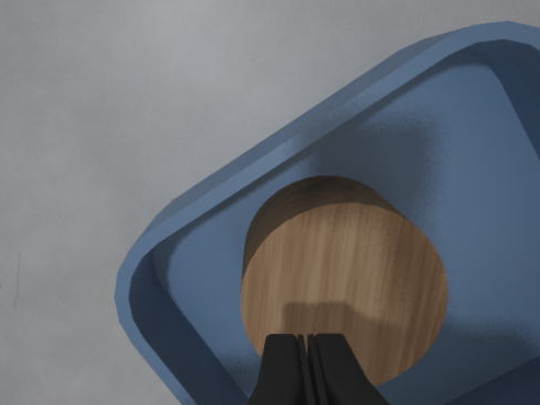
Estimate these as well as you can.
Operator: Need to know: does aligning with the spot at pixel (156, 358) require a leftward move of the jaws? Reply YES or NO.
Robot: YES
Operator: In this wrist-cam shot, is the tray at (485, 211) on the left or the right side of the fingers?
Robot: Right
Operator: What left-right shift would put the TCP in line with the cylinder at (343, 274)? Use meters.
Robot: Right: 0.014 meters
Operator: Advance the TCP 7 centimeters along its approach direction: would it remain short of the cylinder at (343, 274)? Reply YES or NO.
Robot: NO
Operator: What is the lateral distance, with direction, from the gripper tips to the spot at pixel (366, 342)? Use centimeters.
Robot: Right: 2.3 centimeters
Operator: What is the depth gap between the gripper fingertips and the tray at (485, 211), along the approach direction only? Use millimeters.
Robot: Approx. 75 millimeters
